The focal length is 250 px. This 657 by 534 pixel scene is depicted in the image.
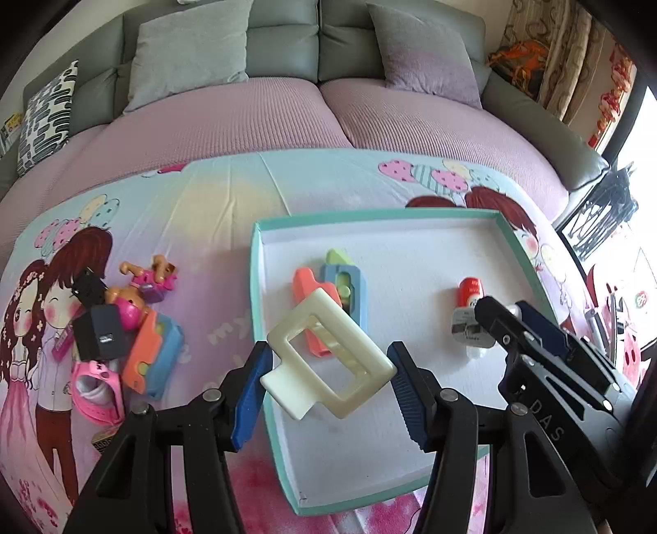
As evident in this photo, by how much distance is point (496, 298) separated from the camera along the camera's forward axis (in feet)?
0.749

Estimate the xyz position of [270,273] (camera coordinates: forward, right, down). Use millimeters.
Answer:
(220, -50, -8)

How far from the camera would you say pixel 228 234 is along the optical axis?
24.0 centimetres

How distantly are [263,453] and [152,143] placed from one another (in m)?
0.527

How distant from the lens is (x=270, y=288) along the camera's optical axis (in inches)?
8.38

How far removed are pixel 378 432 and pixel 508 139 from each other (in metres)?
0.824

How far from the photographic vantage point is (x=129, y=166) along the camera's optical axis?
0.313 meters

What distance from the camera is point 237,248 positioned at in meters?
0.233

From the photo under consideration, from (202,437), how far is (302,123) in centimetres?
48.7

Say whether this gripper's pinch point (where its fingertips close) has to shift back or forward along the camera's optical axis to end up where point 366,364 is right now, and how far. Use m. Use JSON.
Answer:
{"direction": "back", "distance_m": 0.030}

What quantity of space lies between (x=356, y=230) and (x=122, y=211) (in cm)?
30.5

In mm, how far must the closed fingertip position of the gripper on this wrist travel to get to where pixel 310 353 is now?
62

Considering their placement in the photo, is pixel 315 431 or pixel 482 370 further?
pixel 482 370

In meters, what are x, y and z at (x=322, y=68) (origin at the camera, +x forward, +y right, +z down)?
(0.646, -0.017, -0.749)

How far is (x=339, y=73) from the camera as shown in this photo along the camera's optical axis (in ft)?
2.140

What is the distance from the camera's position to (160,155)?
0.327m

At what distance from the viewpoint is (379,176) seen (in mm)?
309

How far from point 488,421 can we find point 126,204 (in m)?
0.409

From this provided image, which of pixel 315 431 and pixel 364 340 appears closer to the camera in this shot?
pixel 364 340

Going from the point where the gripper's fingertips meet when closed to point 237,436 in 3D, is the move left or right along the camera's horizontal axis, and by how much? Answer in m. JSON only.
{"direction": "left", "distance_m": 0.028}

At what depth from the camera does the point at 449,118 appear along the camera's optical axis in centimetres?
49.1

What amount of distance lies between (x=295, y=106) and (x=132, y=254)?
1.458 feet

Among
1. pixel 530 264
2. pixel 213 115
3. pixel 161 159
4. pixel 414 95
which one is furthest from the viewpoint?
pixel 414 95

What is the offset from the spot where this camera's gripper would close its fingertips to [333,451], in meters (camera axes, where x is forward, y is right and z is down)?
(0.022, 0.005, 0.086)

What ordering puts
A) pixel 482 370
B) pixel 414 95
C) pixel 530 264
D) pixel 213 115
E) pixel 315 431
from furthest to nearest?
pixel 414 95 > pixel 213 115 > pixel 530 264 > pixel 482 370 > pixel 315 431

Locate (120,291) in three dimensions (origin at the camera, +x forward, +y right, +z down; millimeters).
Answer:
(165, -180, 8)

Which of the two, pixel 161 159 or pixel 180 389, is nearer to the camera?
pixel 180 389
